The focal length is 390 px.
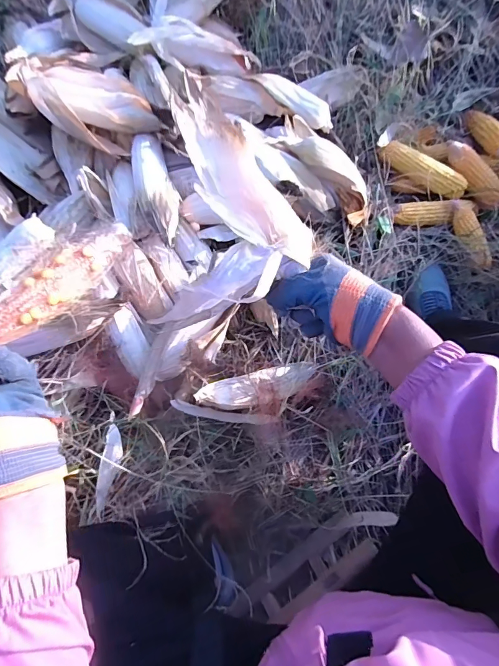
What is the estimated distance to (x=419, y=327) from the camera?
13.29 inches

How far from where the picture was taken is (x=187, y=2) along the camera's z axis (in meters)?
0.79

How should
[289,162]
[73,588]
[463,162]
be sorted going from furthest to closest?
[463,162], [289,162], [73,588]

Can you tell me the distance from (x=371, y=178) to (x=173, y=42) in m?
0.47

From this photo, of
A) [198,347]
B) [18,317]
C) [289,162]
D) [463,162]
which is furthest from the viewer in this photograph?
[463,162]

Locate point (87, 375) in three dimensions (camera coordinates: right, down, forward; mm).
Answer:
(-264, 69, 651)

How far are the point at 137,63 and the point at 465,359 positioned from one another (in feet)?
2.71

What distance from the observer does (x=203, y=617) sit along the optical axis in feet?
1.30

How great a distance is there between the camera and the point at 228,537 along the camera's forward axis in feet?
2.12

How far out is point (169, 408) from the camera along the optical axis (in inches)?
26.17

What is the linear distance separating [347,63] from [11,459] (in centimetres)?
87.4

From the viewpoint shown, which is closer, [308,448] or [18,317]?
[18,317]

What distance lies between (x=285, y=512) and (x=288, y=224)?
0.47 metres

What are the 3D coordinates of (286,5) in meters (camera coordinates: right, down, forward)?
(0.074, -0.644, 0.785)

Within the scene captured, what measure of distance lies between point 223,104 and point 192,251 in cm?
29.0

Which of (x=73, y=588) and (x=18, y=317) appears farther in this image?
(x=18, y=317)

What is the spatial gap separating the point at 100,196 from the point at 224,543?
2.130 ft

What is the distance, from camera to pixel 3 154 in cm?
75.0

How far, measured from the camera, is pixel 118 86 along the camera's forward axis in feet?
2.40

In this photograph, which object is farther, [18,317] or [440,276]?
[440,276]

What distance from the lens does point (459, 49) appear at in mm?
784

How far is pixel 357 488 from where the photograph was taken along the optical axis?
633 mm

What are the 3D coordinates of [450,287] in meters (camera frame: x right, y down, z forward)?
(0.421, -0.095, 0.803)
